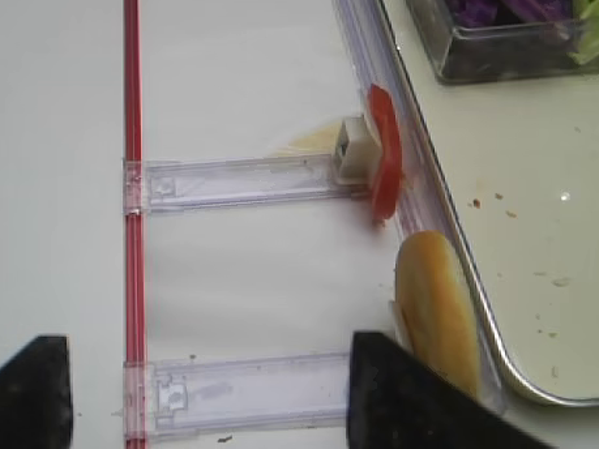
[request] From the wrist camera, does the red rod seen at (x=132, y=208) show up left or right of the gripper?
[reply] Going by the photo, left.
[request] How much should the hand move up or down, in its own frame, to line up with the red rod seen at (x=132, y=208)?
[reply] Move 4.6 cm down.
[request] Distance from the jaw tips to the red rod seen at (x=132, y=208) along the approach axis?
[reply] That'd be 22.8 cm.
